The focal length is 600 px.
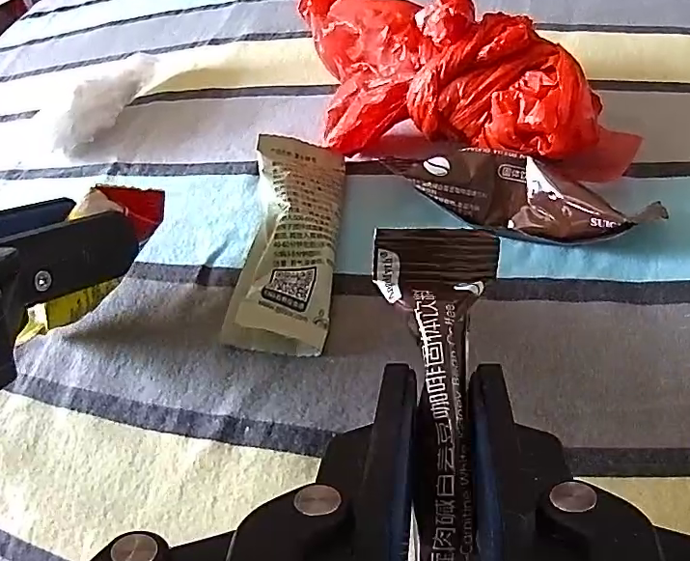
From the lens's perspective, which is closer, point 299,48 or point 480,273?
point 480,273

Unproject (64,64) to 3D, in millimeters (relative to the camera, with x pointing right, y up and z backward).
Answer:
(-188, 135, -340)

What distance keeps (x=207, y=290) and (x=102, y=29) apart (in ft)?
0.908

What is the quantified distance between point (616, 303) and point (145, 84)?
249 millimetres

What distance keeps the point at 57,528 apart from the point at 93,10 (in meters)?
0.389

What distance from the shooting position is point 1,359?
0.094 m

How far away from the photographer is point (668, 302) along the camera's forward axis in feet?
0.488

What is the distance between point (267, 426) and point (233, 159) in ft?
0.381

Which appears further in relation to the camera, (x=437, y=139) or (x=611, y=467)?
(x=437, y=139)

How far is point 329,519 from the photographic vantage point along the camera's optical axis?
7.7 centimetres

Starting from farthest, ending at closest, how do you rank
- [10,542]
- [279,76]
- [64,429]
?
[279,76], [64,429], [10,542]

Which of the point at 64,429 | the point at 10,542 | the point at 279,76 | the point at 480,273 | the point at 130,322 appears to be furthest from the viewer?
the point at 279,76

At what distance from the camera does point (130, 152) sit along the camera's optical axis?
0.821 feet

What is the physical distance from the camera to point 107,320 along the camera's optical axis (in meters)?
0.189

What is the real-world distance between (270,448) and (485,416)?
0.233ft

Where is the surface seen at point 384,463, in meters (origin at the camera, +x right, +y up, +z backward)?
(0.006, -0.028, -0.089)

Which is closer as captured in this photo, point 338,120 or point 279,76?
point 338,120

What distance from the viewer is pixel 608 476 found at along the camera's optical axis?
125 mm

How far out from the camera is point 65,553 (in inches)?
5.50

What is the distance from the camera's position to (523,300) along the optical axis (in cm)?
16.1

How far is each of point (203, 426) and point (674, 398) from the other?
0.408ft

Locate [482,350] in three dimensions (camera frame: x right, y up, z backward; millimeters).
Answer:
(36, -19, -155)

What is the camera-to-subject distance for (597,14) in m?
0.252
